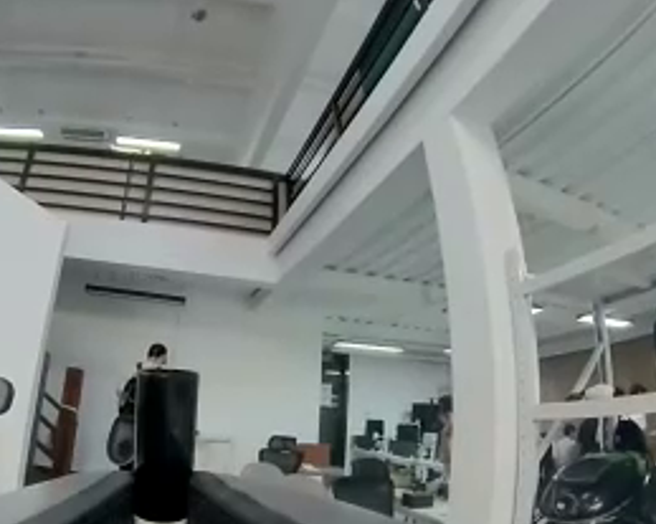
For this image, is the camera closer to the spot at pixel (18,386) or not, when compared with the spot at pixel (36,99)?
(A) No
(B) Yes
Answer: B
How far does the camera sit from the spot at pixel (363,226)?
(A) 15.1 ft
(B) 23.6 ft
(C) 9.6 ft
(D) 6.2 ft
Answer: C
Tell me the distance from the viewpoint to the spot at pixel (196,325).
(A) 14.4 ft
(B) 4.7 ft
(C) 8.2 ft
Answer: A
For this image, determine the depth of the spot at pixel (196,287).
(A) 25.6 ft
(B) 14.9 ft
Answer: B
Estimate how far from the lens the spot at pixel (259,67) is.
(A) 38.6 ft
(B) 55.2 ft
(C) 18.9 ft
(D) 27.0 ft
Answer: C
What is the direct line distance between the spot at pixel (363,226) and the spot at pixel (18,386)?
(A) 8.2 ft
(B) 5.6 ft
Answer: A
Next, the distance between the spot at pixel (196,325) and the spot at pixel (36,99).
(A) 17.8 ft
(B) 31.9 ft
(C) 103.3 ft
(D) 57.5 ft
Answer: A
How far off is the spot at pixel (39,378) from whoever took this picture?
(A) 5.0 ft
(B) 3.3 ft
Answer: A
